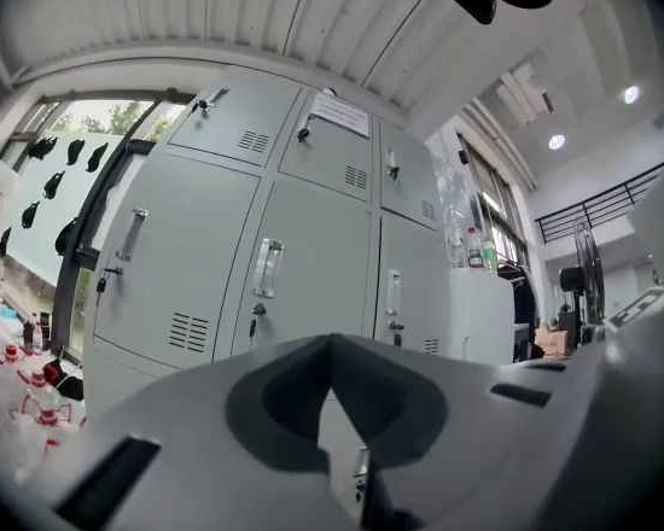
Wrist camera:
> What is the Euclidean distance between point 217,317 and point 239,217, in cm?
Just about 20.0 centimeters.
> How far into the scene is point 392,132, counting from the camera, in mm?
602 millimeters.
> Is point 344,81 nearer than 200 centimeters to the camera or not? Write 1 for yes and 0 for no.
1
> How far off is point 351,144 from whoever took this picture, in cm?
49.7 centimeters.
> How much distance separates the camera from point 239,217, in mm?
I'd estimate 339 millimeters.
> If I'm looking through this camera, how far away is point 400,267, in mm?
I'd say 472 millimeters.
